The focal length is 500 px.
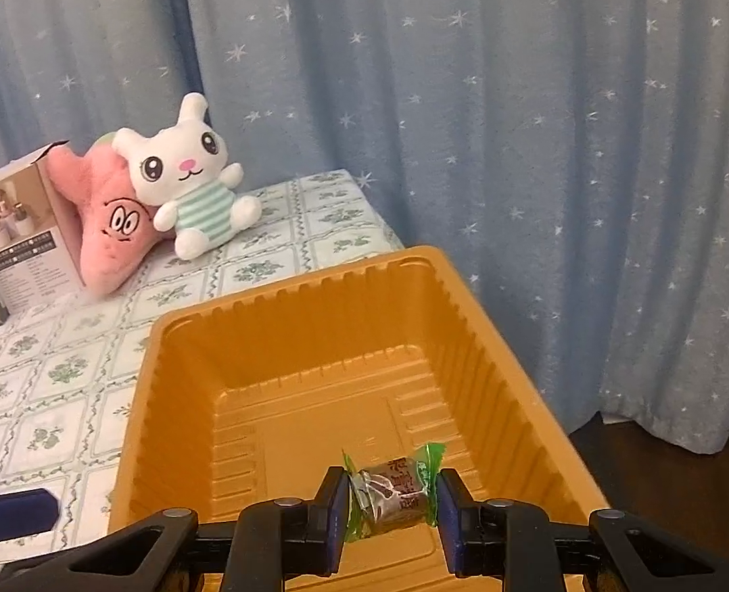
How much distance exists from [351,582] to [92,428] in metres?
0.255

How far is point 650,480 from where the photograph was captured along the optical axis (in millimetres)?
1004

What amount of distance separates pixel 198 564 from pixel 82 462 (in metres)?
0.317

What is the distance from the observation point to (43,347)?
48.2 centimetres

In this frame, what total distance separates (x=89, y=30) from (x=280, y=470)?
0.787 m

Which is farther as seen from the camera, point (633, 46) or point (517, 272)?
point (517, 272)

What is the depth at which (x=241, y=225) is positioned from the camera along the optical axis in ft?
1.920

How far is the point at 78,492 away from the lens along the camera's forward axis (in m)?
0.302

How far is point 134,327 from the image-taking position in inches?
18.57

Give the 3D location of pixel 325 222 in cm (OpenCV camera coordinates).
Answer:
(-4.6, -8.8, 59.3)

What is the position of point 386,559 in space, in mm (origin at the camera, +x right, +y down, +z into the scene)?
(10, 134, 234)

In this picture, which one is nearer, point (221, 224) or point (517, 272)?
point (221, 224)

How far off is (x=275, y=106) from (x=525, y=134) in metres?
0.385

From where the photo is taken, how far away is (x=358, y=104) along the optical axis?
2.512ft

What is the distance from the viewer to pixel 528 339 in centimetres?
94.6

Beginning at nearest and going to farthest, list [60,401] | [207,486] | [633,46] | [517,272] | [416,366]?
[207,486]
[416,366]
[60,401]
[633,46]
[517,272]

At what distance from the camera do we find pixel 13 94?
2.480 feet

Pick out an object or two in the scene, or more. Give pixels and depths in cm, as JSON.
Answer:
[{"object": "green sweet", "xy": [389, 491], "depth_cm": 12.9}, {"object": "tray", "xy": [283, 326], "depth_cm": 36.0}]
